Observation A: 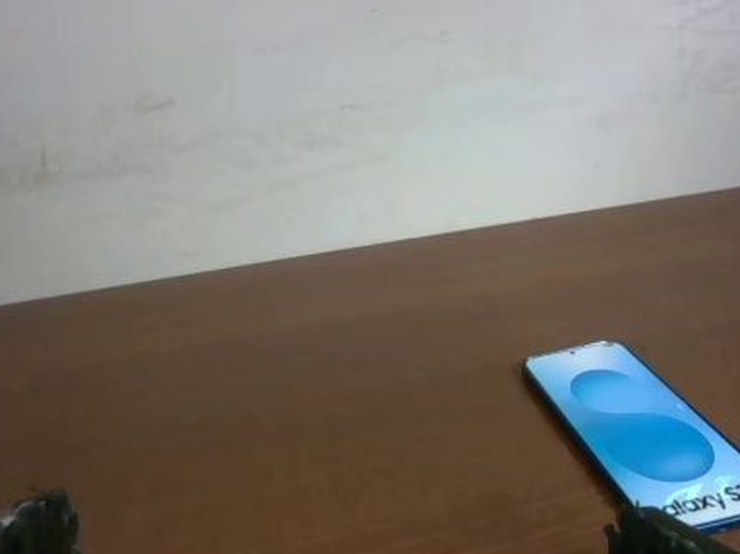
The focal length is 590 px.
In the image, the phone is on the right.
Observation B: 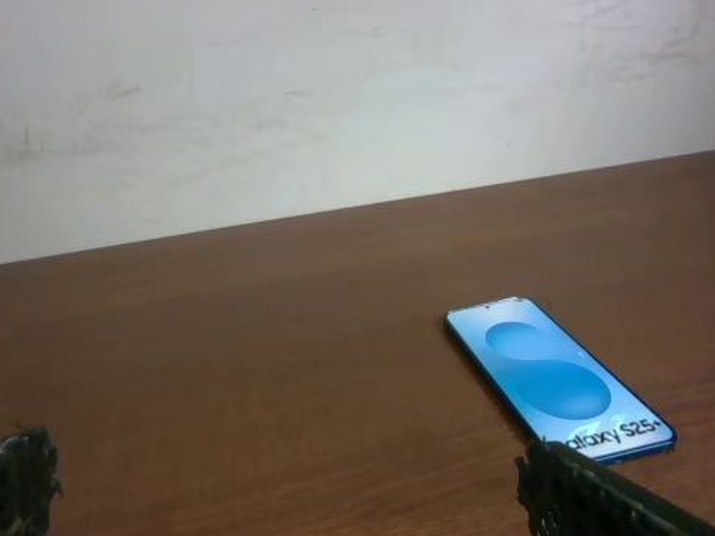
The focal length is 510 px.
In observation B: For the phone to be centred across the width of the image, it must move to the left.
